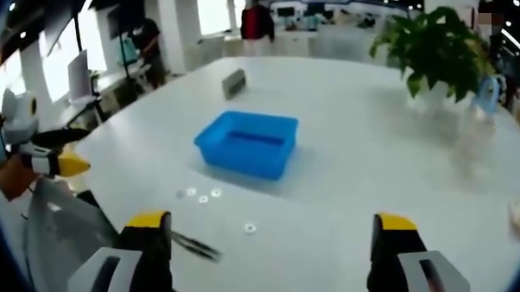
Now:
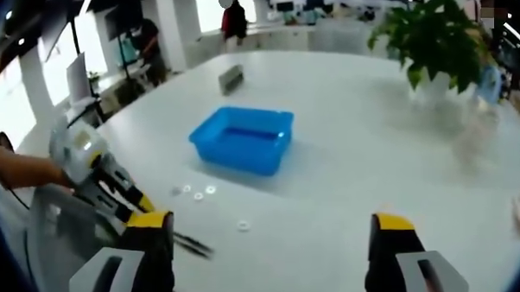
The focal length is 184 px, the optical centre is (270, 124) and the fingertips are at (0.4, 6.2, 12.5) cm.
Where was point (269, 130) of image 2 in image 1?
[275, 136]
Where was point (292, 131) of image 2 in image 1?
[296, 137]
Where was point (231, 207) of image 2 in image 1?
[237, 211]
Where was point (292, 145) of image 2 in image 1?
[296, 150]
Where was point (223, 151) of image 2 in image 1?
[228, 155]
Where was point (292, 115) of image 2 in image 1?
[297, 121]
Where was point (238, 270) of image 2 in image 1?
[245, 272]
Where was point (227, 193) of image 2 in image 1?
[233, 196]
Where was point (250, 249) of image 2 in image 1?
[256, 251]
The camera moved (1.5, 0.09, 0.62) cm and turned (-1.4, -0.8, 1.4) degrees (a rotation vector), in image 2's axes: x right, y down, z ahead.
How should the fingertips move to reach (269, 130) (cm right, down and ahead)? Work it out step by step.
In image 1: (275, 136)
Lens distortion: small
With the camera's turn undone = (275, 136) rotated by (1.4, 0.8, -1.4) degrees = (278, 131)
Disparity in x = 278 - 269 = 9 px, too small to triangulate
Depth by eye ~ 37.4 cm
Right of the camera ~ 0.0 cm
Down from the camera ~ 1.2 cm
From the fingertips = (right, down, depth) - fingertips = (0.0, 1.2, 37.4) - (0.4, 6.2, 12.5) = (-0.4, -5.0, 24.9) cm
If I closed now, would that point be between the fingertips? no
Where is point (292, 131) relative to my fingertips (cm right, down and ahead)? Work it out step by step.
In image 1: (296, 137)
Lens distortion: small
With the camera's turn undone = (296, 137) rotated by (1.4, 0.8, -1.4) degrees = (299, 132)
Disparity in x = 299 - 292 = 7 px, too small to triangulate
Depth by eye ~ 38.1 cm
Right of the camera ~ 4.7 cm
Down from the camera ~ 1.4 cm
From the fingertips = (right, down, depth) - fingertips = (4.7, 1.4, 38.1) - (0.4, 6.2, 12.5) = (4.3, -4.8, 25.6) cm
If I closed now, would that point be between the fingertips? no
